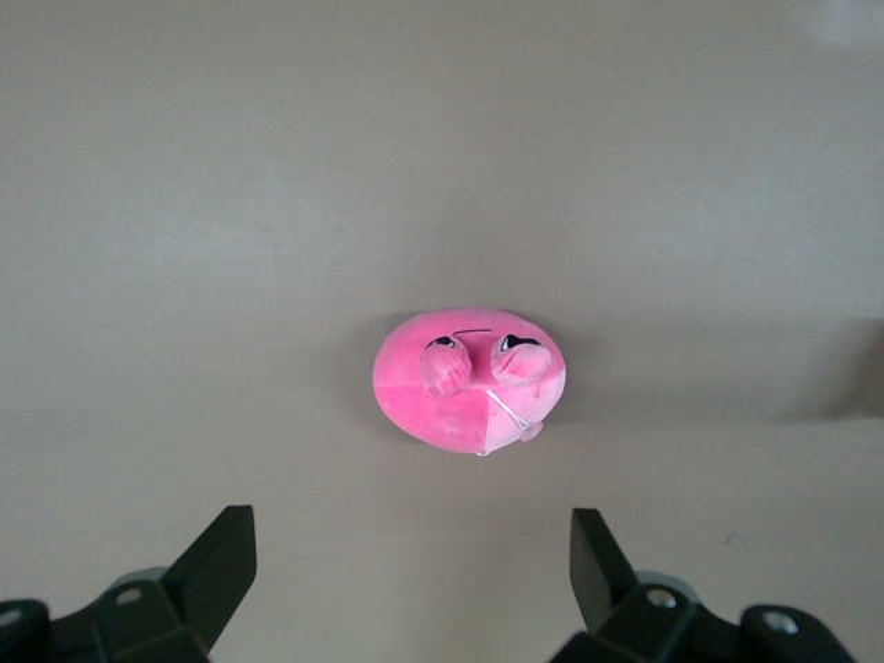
The fingertips will meet the pink toy after a gripper-frame move of 2.7 cm to the right, 0.3 cm up and 28.3 cm forward.
